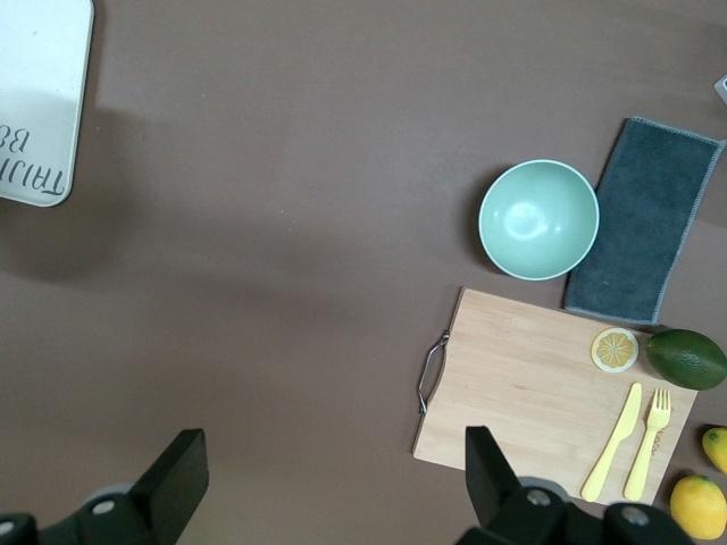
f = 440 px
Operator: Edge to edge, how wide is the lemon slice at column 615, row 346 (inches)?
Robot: 2.3 in
